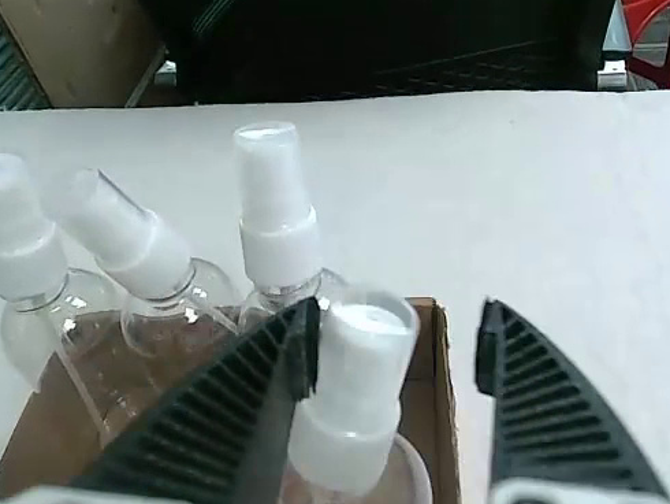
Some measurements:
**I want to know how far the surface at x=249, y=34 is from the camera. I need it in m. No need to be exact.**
0.58

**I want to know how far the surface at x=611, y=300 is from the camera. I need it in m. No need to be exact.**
0.30

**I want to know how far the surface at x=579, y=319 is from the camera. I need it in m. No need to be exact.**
0.29

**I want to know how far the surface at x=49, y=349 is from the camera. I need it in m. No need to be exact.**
0.21

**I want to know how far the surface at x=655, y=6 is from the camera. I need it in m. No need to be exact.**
1.22

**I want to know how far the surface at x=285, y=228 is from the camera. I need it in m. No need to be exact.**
0.17

